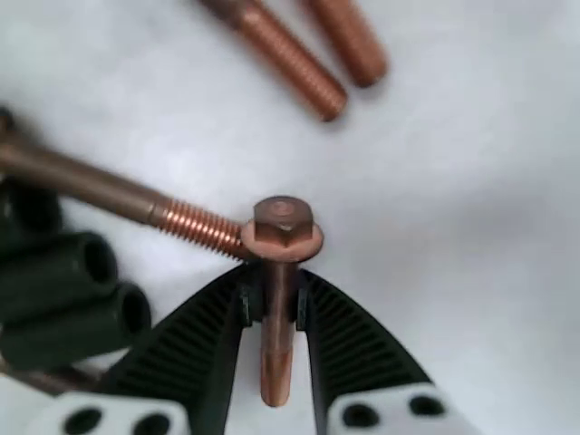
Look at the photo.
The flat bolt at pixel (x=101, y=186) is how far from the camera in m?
Approx. 0.112m.
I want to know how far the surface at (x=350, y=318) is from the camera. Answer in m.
Approx. 0.109m.
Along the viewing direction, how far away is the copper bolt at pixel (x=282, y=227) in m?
Approx. 0.108m.
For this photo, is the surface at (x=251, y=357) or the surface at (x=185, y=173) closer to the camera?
The surface at (x=185, y=173).
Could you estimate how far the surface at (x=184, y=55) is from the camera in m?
Approx. 0.107m.
